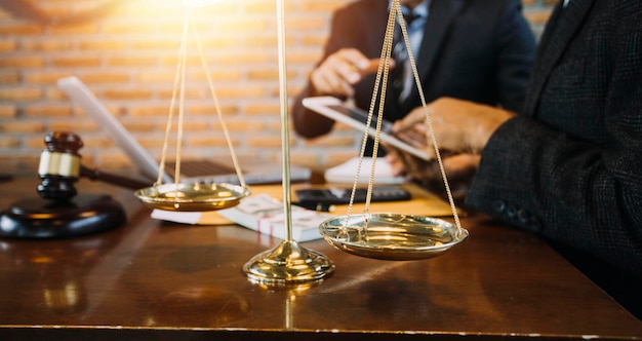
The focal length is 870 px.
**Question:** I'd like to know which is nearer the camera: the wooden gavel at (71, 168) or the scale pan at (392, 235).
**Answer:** The scale pan

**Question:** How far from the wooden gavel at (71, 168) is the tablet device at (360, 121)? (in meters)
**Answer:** Approx. 0.372 meters

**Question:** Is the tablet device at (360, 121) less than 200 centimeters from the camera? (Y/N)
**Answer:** Y

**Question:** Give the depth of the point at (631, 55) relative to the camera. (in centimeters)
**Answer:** Approx. 87.7 centimeters

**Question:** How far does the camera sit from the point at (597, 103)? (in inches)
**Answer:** Approx. 37.2 inches

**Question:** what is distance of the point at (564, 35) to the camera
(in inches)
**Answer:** Approx. 39.3 inches

